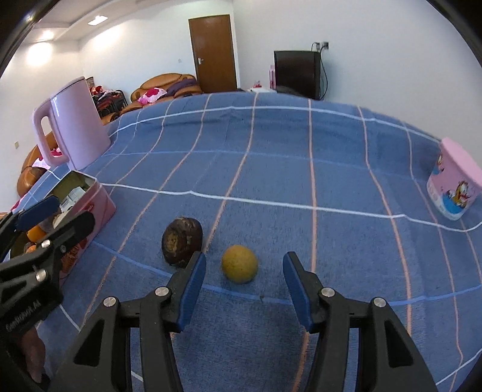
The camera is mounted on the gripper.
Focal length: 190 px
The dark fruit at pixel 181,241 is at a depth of 13 cm.
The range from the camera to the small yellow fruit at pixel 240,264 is 12 cm.
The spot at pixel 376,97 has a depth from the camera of 77 cm.
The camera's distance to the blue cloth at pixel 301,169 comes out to 22 cm.
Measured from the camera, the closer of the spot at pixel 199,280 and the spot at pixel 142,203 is the spot at pixel 199,280.
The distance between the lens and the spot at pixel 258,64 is 229 cm.
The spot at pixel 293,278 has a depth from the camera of 9 cm.
